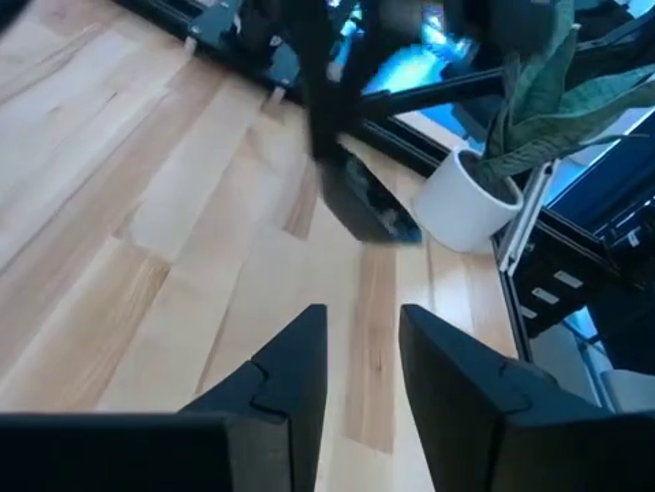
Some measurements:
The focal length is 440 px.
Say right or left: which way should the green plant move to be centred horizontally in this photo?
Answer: left
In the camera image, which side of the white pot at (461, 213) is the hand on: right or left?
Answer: left
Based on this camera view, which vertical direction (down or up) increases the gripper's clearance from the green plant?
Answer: down
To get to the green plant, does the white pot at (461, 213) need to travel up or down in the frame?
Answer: up
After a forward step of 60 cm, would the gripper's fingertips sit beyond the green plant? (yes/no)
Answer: yes
